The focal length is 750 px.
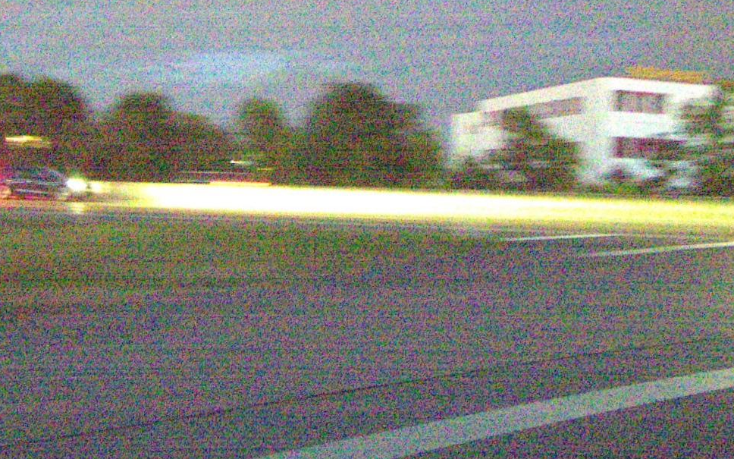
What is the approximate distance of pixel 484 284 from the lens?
988 cm

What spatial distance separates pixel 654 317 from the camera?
8.15m

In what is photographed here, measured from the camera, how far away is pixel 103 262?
936cm

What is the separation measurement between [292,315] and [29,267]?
3.58m

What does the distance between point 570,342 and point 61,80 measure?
74068 mm

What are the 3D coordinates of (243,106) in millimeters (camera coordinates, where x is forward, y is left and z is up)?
(57786, 9780, 9303)

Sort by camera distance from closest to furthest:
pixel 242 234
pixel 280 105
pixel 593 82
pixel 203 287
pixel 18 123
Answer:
pixel 203 287
pixel 242 234
pixel 280 105
pixel 18 123
pixel 593 82

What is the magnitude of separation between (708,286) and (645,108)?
76243mm

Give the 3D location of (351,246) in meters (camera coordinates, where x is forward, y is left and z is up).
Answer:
(12.89, 0.30, -0.27)

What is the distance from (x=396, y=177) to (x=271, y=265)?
47.5m

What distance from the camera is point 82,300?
6.90 m

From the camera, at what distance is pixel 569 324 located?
751cm

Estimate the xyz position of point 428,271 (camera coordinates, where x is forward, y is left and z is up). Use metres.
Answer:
(11.04, -0.85, -0.57)

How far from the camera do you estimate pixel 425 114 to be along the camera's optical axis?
80774 millimetres

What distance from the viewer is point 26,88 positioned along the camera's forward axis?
70754 millimetres

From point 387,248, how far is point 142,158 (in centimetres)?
5009

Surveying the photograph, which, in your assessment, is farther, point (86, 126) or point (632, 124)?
point (632, 124)

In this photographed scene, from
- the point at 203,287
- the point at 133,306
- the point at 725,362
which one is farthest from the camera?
the point at 203,287

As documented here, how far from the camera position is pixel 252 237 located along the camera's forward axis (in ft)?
46.4

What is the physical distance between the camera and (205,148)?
5845 cm

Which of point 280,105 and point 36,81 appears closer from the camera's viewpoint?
point 280,105

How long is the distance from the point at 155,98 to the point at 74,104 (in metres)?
11.3

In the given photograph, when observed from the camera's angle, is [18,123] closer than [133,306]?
No
